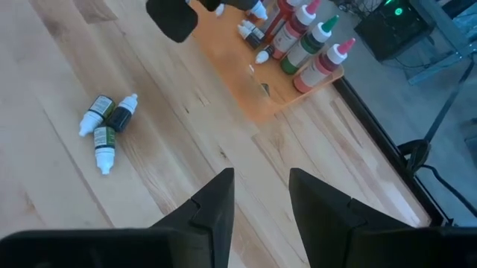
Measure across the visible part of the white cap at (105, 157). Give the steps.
True span ~ 2.7 cm
Edge pixels: (105, 147), (105, 174)
Span in pixels = 174 - 147 = 27 px
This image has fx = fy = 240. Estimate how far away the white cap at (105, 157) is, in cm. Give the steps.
Depth = focal length * true span / span in pixels = 240 * 2.7 / 27 = 24.0 cm
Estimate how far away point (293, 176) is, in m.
0.099
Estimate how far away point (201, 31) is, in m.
0.359
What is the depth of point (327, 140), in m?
0.419
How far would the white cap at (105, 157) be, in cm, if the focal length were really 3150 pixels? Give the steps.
Depth = focal length * true span / span in pixels = 3150 * 2.7 / 27 = 315.0 cm
